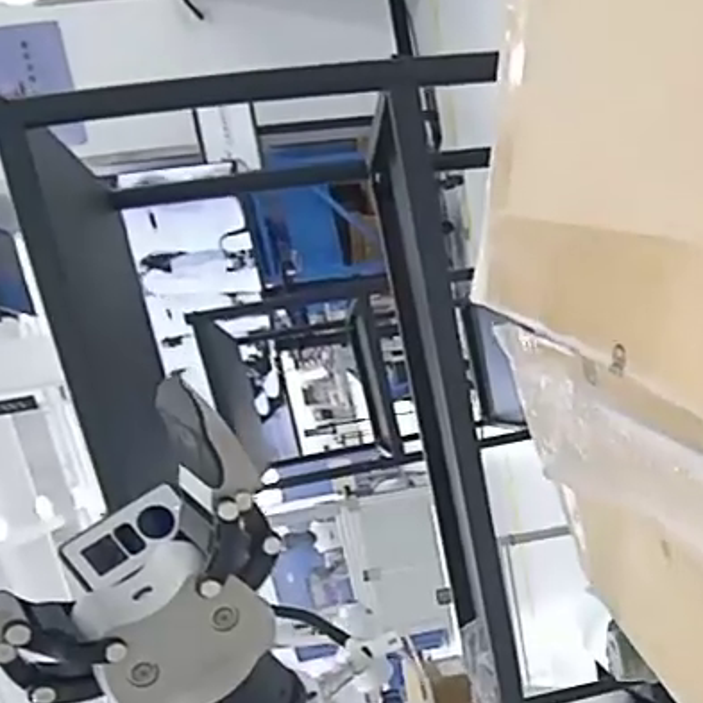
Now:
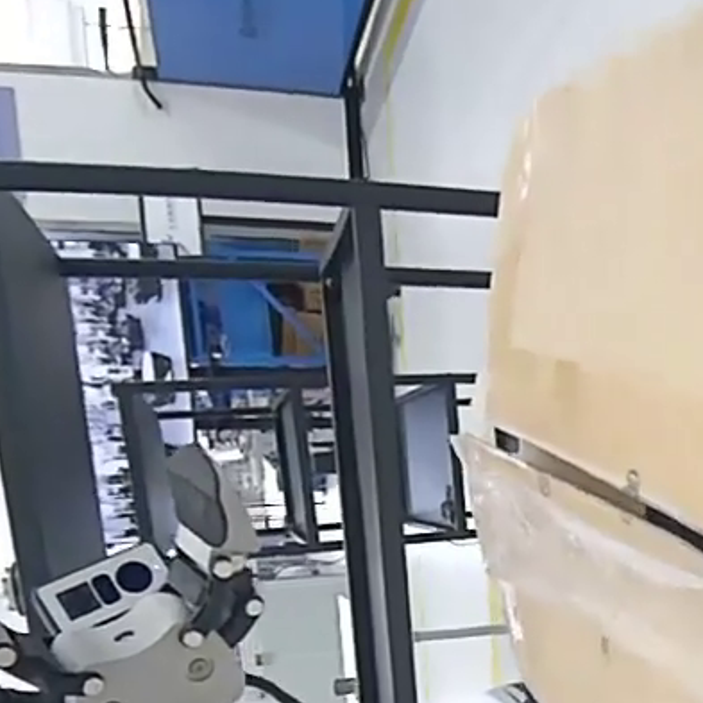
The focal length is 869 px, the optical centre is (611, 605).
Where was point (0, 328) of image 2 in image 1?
[56, 271]
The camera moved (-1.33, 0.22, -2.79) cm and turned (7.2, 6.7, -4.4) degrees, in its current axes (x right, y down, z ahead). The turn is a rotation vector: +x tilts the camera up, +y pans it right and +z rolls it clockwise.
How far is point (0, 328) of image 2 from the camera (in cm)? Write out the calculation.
In image 1: (56, 271)
Lens distortion: too large to triangulate
Estimated depth ~ 72.8 cm
